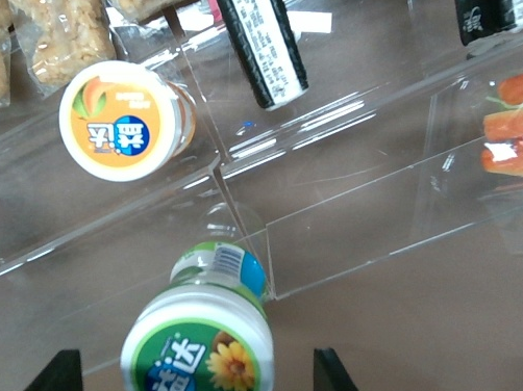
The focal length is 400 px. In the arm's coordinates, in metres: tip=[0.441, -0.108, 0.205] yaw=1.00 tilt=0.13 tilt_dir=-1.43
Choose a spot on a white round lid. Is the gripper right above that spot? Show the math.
White round lid: at (198, 370)
Spot straight below the gripper: (201, 353)
Offset right in the picture ≈ 0.001 m
Offset up in the picture ≈ 0.003 m
Picture right, in the arm's axes = (cos(yaw), sin(yaw)) = (cos(1.00), sin(1.00)) = (0.540, 0.841)
Picture up, in the arm's axes = (-sin(yaw), cos(yaw)) = (-0.841, 0.540)
Move = offset right × picture right + offset up × picture up = 0.001 × (0.540, 0.841) + 0.003 × (-0.841, 0.540) = (-0.002, 0.002) m
Goal = tip + move = (0.441, -0.108) + (-0.002, 0.002) = (0.439, -0.106) m
Distance to move = √((-0.002)² + 0.002²) = 0.003 m
Lined up (within 0.02 m)? 0.003 < 0.02, so yes
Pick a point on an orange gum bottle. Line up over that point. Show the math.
Orange gum bottle: at (124, 121)
Spot straight below the gripper: (201, 353)
Offset right in the picture ≈ -0.040 m
Offset up in the picture ≈ 0.090 m
Picture right, in the arm's axes = (cos(yaw), sin(yaw)) = (cos(1.00), sin(1.00)) = (0.540, 0.841)
Picture up, in the arm's axes = (-sin(yaw), cos(yaw)) = (-0.841, 0.540)
Move = offset right × picture right + offset up × picture up = -0.040 × (0.540, 0.841) + 0.090 × (-0.841, 0.540) = (-0.097, 0.015) m
Goal = tip + move = (0.441, -0.108) + (-0.097, 0.015) = (0.344, -0.093) m
Distance to move = √((-0.097)² + 0.015²) = 0.098 m
Already lined up (within 0.02 m)? 0.098 ≥ 0.02, so no
